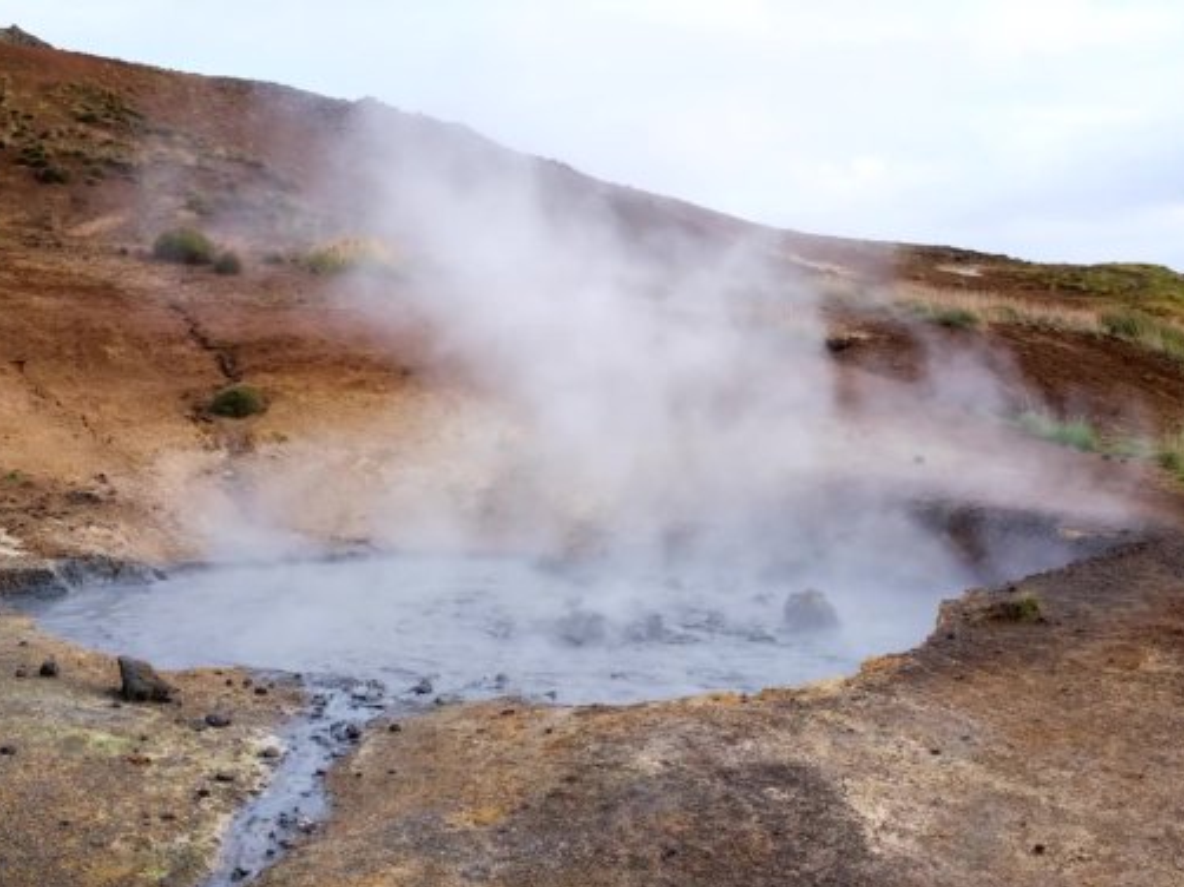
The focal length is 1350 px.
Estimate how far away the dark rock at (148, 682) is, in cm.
677.3
